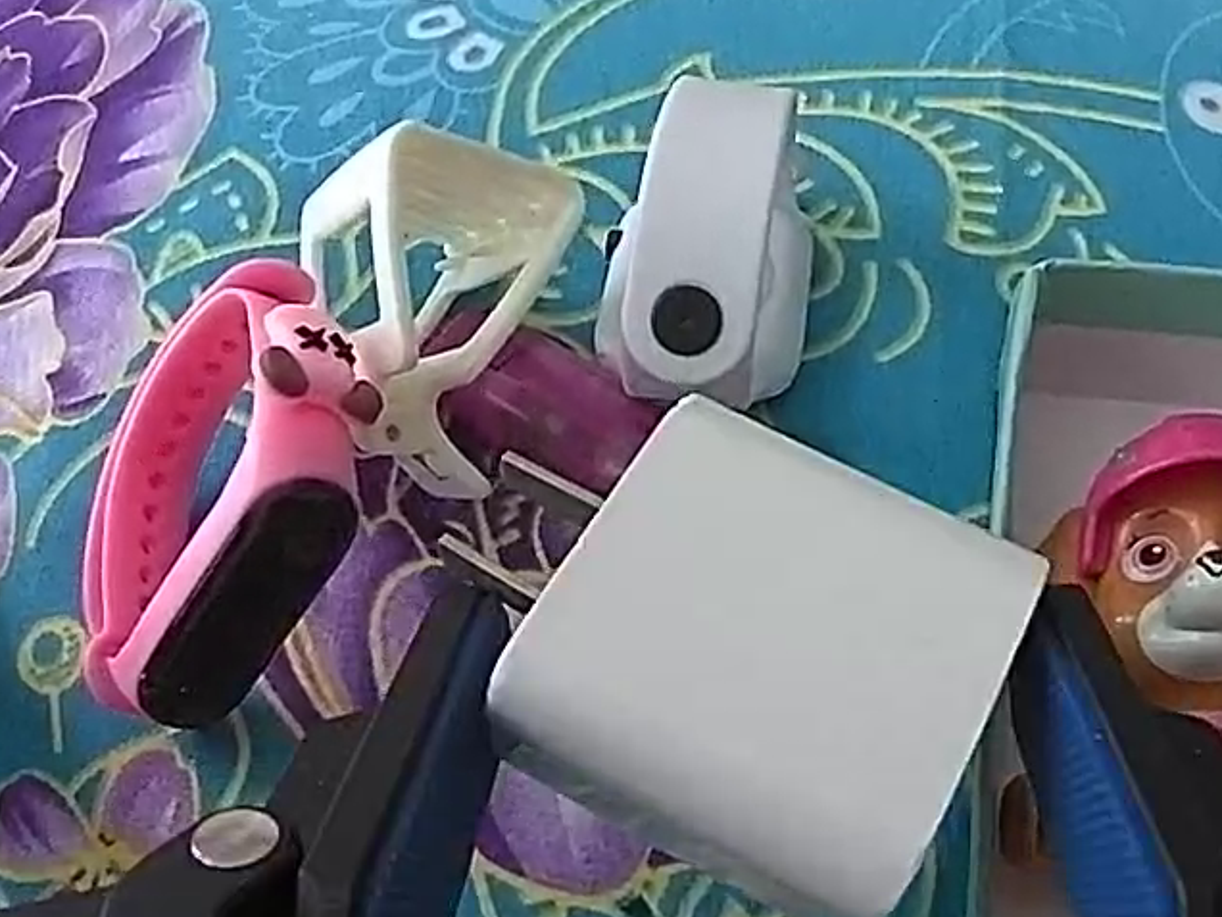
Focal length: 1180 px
Do you know how wide the white charger at pixel (759, 668) is? I need it in cm. Digits only.
4.2
How far away does the white charger at pixel (759, 668) sit from the point where this was shot? I need it in cm. Digits only.
10.3
